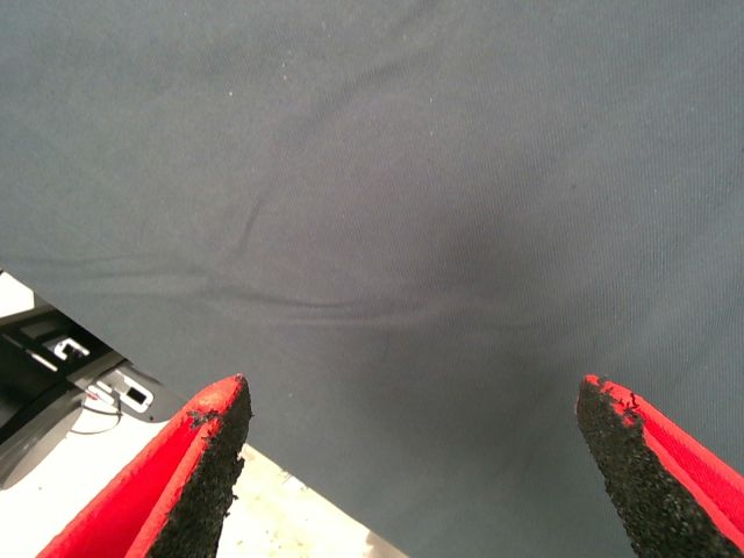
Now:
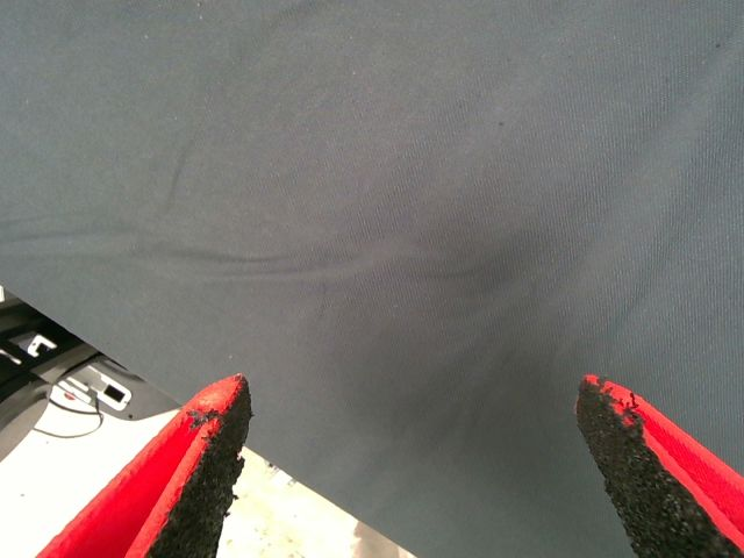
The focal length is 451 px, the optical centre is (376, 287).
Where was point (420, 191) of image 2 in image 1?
[489, 247]
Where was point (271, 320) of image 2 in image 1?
[333, 362]
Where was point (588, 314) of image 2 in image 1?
[648, 369]
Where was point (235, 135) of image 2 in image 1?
[310, 188]
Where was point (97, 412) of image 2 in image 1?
[117, 412]
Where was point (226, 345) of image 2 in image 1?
[287, 385]
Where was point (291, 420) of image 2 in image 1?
[345, 457]
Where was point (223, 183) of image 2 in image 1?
[296, 232]
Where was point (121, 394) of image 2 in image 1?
[143, 396]
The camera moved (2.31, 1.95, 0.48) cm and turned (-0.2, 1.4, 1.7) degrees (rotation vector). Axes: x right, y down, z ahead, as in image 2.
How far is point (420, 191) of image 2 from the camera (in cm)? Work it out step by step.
Same point in image 1: (489, 247)
Lens distortion: small
Without the rotation = (489, 247) rotated by (0.2, -1.4, -1.7) degrees = (476, 242)
Shift in x = 476 - 420 = 56 px
Pixels from centre = 476 - 376 = 100 px
Depth = (focal length * move right - pixels from centre * move ahead) / shift = (451 * 2.31 - 100 * 0.48) / 56 = (1041.81 - 48) / 56 = 993.81 / 56 = 17.7 cm
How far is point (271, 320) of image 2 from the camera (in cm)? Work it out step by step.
Same point in image 1: (333, 362)
Lens distortion: small
Without the rotation = (333, 362) rotated by (0.2, -1.4, -1.7) degrees = (324, 362)
Shift in x = 324 - 271 = 53 px
Pixels from centre = 324 - 376 = -52 px
Depth = (focal length * move right - pixels from centre * move ahead) / shift = (451 * 2.31 - (-52) * 0.48) / 53 = (1041.81 - (-24.96)) / 53 = 1066.77 / 53 = 20.1 cm
